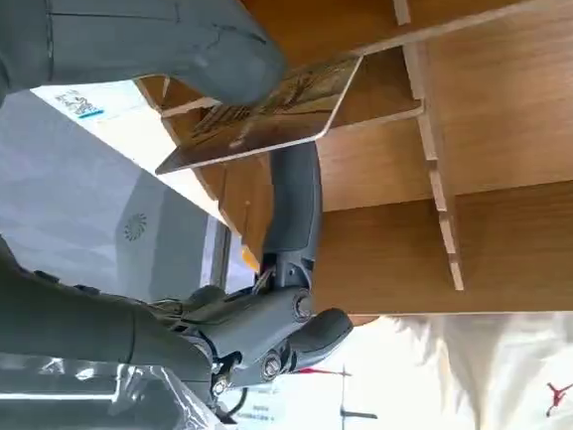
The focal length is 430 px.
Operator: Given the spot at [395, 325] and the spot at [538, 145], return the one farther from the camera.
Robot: The spot at [395, 325]
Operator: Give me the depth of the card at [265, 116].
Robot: ~4.9in
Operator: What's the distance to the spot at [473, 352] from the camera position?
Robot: ~22.7in
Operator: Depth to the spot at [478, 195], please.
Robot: ~8.8in
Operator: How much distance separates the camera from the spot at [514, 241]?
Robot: ~8.2in
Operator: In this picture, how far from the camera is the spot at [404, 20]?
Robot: ~5.0in
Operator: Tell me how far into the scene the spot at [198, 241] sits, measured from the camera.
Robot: ~47.8in
